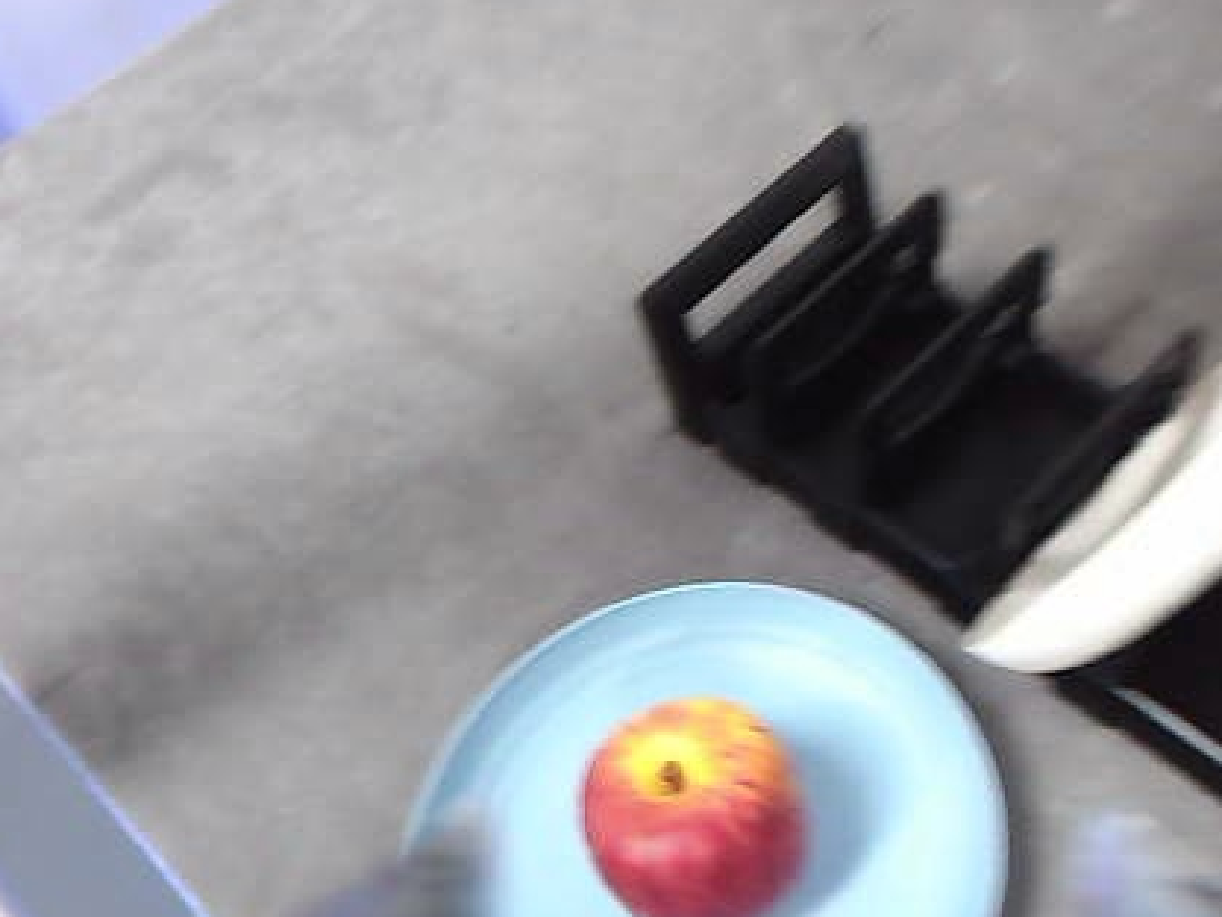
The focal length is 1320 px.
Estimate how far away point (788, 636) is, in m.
0.48
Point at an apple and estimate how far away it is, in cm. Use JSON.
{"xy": [691, 812], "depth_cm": 39.4}
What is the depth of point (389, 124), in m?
0.69
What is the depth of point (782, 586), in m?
0.51
